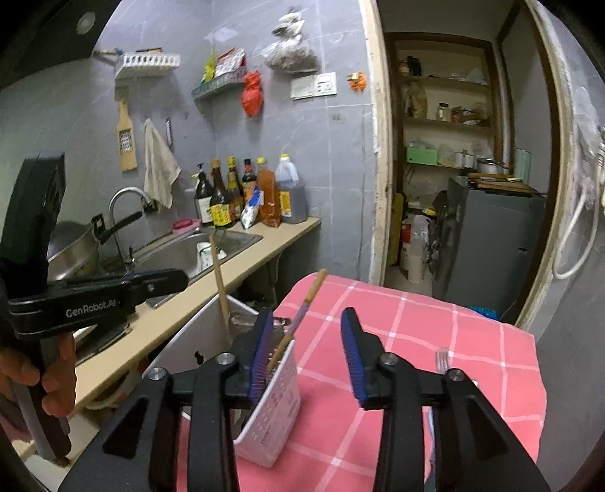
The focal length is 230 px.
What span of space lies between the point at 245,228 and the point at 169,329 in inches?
20.06

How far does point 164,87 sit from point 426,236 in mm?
1781

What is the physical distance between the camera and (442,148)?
4.974 feet

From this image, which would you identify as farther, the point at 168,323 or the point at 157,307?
the point at 157,307

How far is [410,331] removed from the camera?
1.066 feet

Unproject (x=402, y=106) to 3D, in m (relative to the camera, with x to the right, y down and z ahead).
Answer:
(0.795, -1.198, 1.470)

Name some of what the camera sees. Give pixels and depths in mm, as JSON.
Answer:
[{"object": "holder", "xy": [272, 408], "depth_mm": 160}]

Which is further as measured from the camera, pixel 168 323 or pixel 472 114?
pixel 472 114

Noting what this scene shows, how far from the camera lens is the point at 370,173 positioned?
712mm

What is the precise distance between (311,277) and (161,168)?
69.8cm

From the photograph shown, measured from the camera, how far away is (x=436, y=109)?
1.40 m

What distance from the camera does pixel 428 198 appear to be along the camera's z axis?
1.74 meters

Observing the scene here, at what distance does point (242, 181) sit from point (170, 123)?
417 mm

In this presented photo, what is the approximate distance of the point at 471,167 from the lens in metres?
1.35

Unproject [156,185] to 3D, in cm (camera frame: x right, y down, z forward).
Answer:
(-54.0, -25.6, 70.0)

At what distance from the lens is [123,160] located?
0.59 metres

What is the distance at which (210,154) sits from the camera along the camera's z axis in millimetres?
958

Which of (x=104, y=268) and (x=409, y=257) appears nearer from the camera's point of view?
(x=104, y=268)
